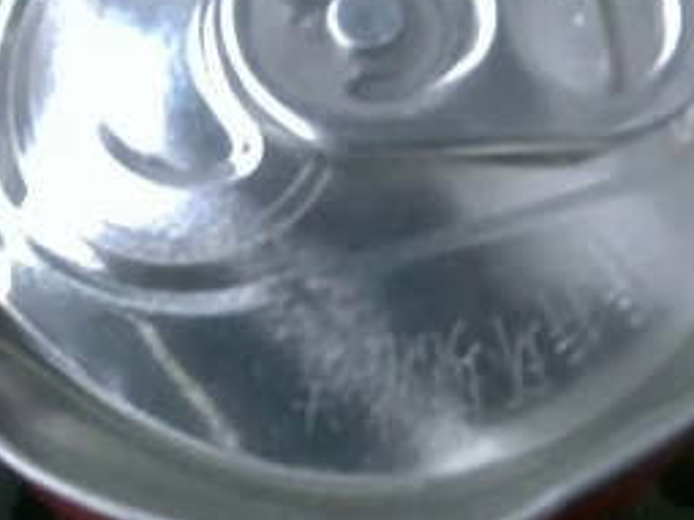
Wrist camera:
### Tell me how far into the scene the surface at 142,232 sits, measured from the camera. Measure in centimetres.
8.3 cm

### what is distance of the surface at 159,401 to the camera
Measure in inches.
3.2 in

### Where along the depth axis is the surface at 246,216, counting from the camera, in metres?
0.084 m

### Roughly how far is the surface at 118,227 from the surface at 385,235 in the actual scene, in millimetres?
26 mm

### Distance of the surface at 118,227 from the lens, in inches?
3.3 in

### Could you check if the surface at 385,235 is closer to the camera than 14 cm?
yep

